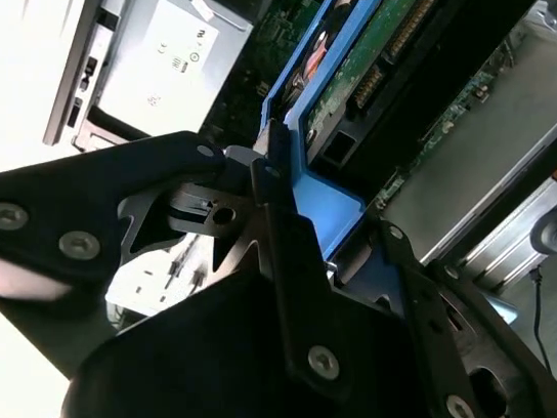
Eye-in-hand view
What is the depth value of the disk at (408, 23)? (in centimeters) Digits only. 10.7
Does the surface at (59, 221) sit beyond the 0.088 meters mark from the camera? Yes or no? No
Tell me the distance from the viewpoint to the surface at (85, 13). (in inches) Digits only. 10.1
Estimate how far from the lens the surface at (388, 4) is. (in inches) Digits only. 4.8
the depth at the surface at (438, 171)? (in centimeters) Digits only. 44.4
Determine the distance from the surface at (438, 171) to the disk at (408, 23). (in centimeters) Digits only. 36.6
